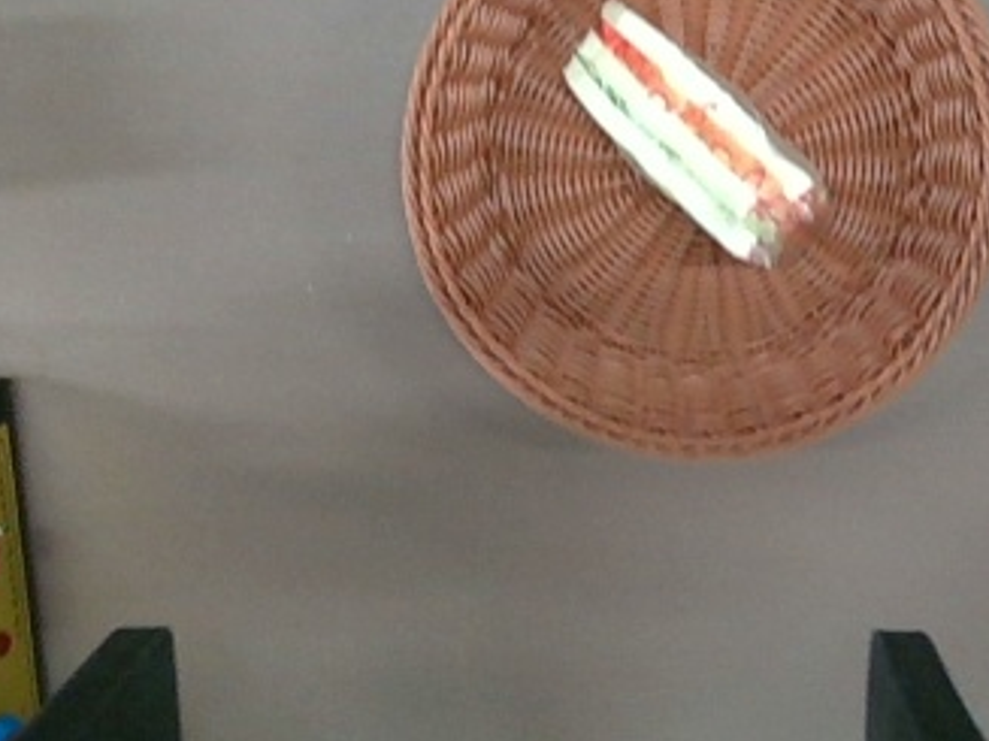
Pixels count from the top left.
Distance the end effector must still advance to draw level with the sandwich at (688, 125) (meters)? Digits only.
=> 0.38
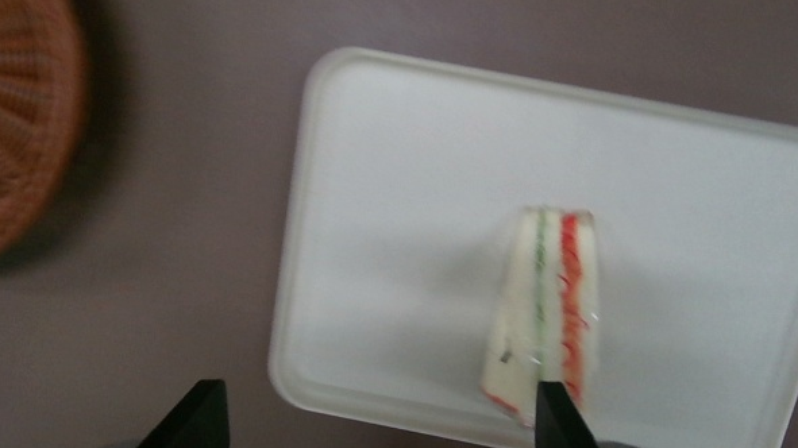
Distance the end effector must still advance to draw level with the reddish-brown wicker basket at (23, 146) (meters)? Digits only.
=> 0.22
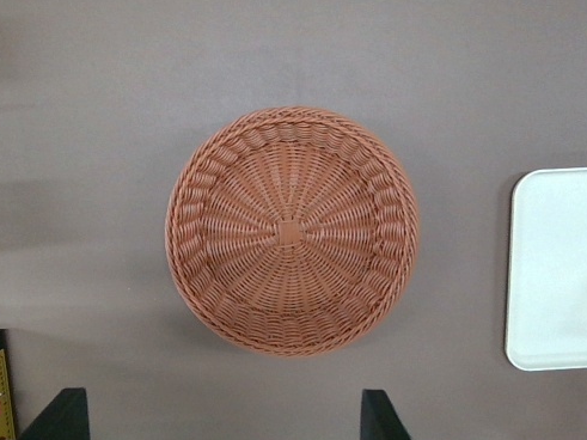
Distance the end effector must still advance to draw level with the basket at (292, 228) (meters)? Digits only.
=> 0.42
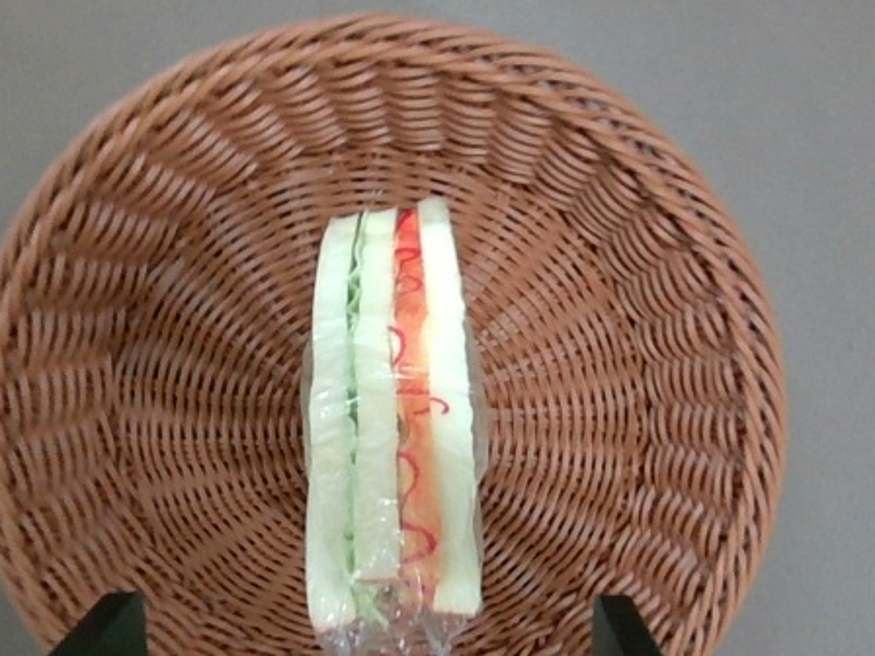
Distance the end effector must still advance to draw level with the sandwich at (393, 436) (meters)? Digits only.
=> 0.05
